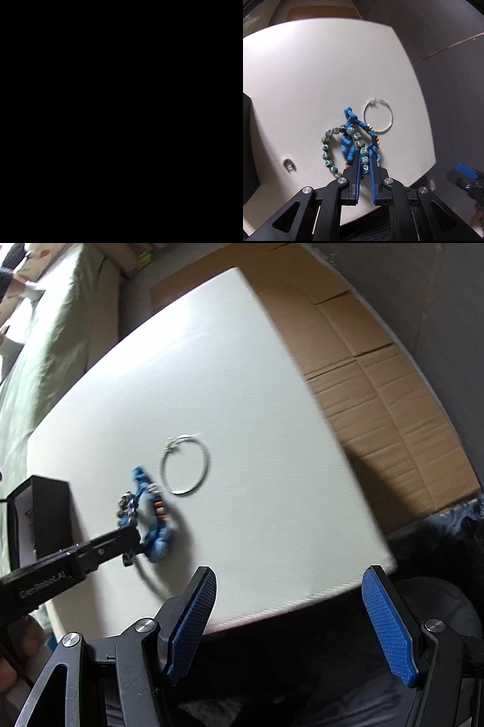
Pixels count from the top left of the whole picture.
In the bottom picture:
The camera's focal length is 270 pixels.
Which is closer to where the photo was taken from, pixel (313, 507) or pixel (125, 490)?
pixel (313, 507)
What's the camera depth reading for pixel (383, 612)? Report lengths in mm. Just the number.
82
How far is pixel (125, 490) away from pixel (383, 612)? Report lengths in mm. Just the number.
250
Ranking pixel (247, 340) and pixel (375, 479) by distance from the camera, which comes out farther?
pixel (375, 479)
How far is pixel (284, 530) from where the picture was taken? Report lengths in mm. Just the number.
191
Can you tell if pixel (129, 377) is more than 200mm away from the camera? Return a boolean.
True
